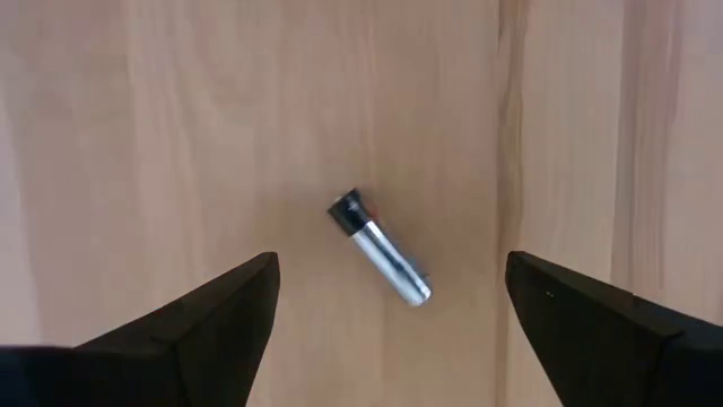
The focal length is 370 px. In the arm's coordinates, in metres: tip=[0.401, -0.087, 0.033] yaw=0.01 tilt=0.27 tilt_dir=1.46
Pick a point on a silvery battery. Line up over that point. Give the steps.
Silvery battery: at (380, 248)
Where the gripper would land: (390, 253)
Error right in the image ≈ -0.004 m
Error up in the image ≈ 0.002 m
Image right, in the arm's axes = (cos(yaw), sin(yaw)) = (cos(0.01), sin(0.01)) = (1.000, 0.010)
Image up, in the arm's axes = (-sin(yaw), cos(yaw)) = (-0.010, 1.000)
Move = error right × image right + error up × image up = -0.004 × (1.000, 0.010) + 0.002 × (-0.010, 1.000) = (-0.004, 0.002) m
New position = tip + move = (0.401, -0.087) + (-0.004, 0.002) = (0.397, -0.085) m
Distance to move = √((-0.004)² + 0.002²) = 0.004 m
Lined up already (within 0.02 m)? 0.004 < 0.02, so yes
